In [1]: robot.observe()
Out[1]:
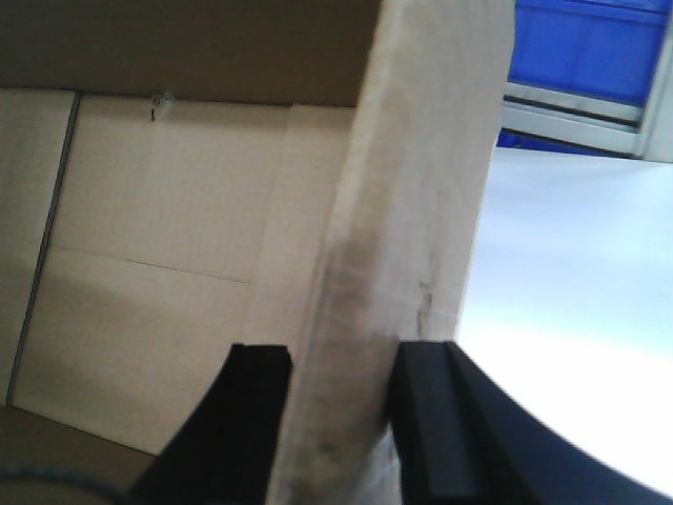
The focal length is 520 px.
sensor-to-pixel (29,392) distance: 0.411 m
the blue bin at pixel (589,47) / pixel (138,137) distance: 0.691 m
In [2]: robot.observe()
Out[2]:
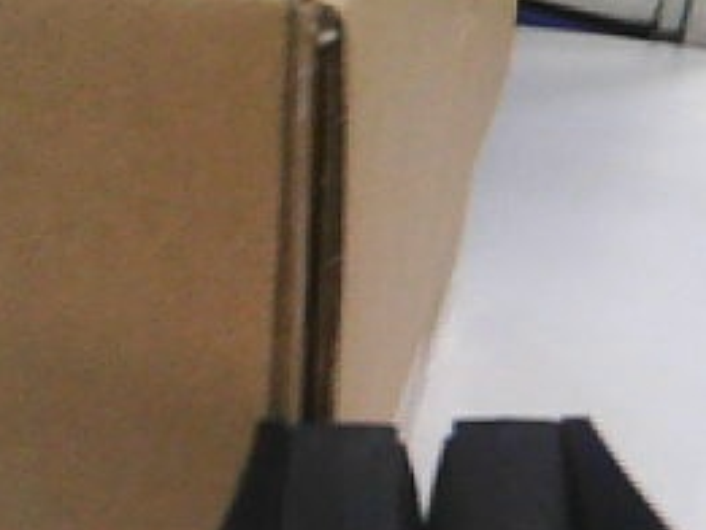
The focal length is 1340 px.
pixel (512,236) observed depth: 0.605 m
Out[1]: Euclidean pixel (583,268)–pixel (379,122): 0.575 m
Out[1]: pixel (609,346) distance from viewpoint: 0.538 m
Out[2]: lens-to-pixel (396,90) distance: 0.263 m
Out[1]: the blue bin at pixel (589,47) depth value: 0.791 m
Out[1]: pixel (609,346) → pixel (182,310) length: 0.430 m
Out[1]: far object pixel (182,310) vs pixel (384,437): pixel (182,310)
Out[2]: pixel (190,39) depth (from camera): 0.204 m
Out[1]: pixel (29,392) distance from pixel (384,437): 0.405 m
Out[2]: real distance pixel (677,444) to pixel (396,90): 0.287 m
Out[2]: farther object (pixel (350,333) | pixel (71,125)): pixel (350,333)
